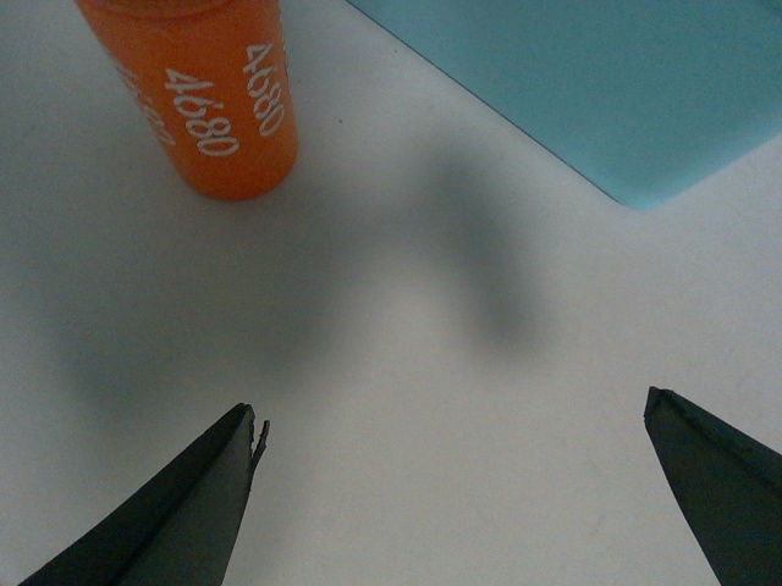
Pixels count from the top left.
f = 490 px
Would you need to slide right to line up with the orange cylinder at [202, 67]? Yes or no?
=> No
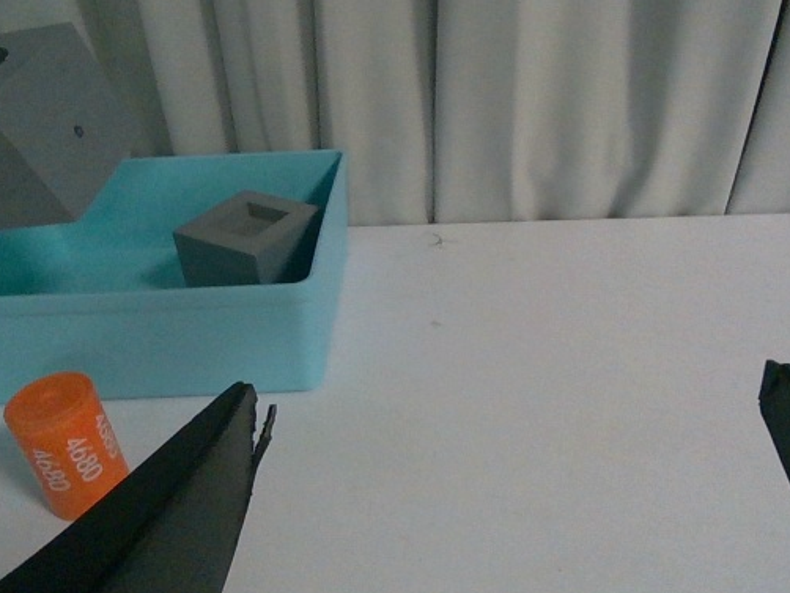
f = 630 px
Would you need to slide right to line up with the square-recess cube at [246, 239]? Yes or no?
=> No
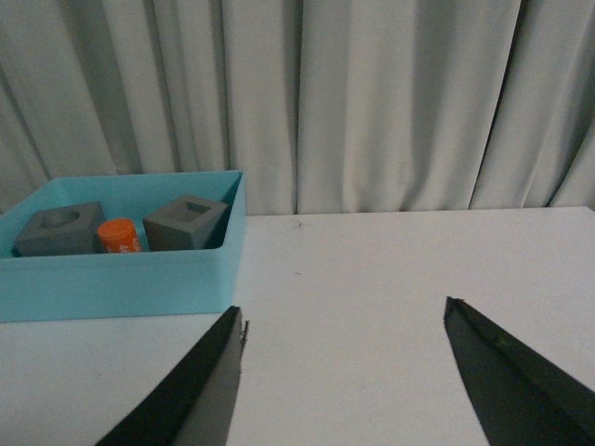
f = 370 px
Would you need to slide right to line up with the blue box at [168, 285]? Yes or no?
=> No
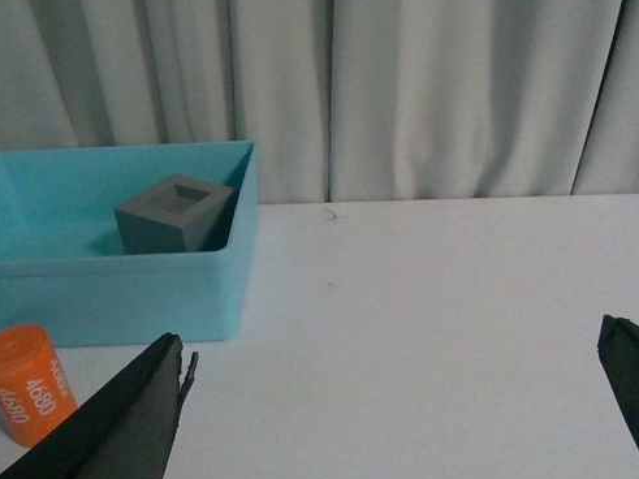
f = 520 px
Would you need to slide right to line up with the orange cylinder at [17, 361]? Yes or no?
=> No
